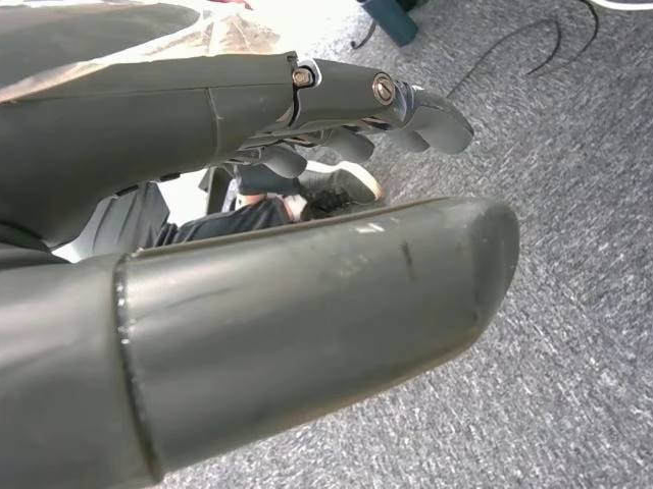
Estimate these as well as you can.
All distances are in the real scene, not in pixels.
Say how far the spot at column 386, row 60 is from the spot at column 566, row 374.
~92.7 centimetres
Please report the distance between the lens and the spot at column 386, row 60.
~119.4 centimetres
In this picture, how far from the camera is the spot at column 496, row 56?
~92.6 centimetres
